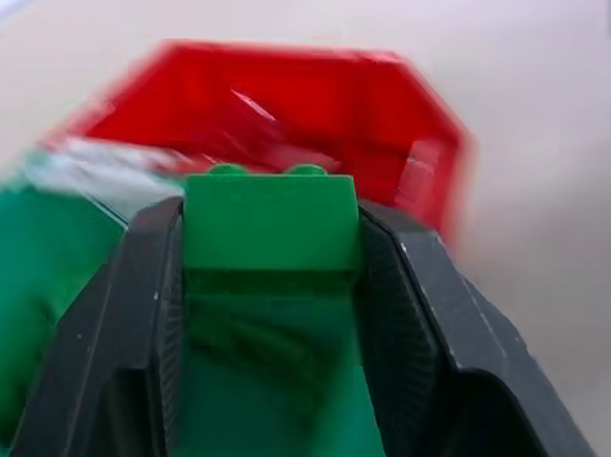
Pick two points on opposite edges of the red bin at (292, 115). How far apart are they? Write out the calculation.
Real span ≈ 18.9 cm
Opposite edges: (129, 76), (461, 156)
Span in the image = √((461 - 129)² + (156 - 76)²) = 342 px
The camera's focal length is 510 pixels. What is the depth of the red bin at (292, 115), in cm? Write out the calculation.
Depth = focal length · real span / span in the image = 510 · 18.9 / 342 = 28.2 cm
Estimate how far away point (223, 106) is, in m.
0.321
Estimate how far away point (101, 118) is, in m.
0.272
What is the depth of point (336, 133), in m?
0.295
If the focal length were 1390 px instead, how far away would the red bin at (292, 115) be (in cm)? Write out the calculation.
Depth = focal length · real span / span in the image = 1390 · 18.9 / 342 = 76.8 cm
